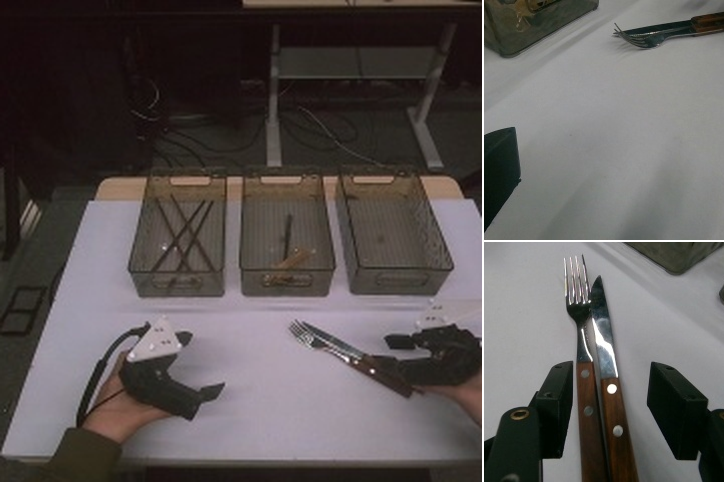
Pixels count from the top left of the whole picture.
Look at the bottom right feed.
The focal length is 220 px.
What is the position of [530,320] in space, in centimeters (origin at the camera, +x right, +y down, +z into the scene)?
(-6.5, -3.7, 18.8)

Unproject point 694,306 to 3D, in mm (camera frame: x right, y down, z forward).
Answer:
(75, -46, 186)

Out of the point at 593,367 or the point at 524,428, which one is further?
the point at 593,367

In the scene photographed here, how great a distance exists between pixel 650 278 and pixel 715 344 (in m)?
0.084

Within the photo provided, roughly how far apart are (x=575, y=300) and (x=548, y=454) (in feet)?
0.496

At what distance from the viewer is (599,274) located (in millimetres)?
211

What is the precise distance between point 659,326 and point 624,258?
3.51 inches

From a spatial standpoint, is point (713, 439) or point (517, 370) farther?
point (517, 370)

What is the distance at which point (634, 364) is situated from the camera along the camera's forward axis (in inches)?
6.41

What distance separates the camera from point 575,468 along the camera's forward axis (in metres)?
0.131

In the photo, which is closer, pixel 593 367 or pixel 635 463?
pixel 635 463

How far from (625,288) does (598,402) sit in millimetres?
111

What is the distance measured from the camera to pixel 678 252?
7.33 inches

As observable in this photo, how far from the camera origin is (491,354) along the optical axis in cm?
17.3

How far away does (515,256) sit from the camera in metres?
0.232

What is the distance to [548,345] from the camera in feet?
0.572

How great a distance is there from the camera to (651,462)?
0.131 m
